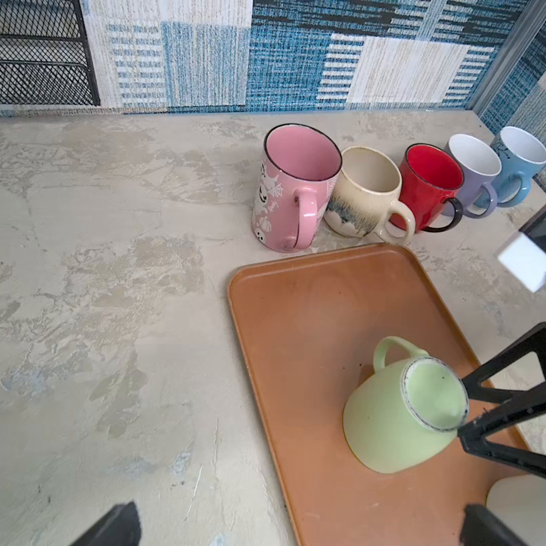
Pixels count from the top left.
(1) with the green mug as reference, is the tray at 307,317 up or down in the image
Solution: up
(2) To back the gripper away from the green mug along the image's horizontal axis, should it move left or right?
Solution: left
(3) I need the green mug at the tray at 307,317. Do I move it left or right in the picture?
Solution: left
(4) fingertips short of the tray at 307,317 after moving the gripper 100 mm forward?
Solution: yes
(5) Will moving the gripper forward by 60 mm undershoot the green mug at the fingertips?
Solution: yes
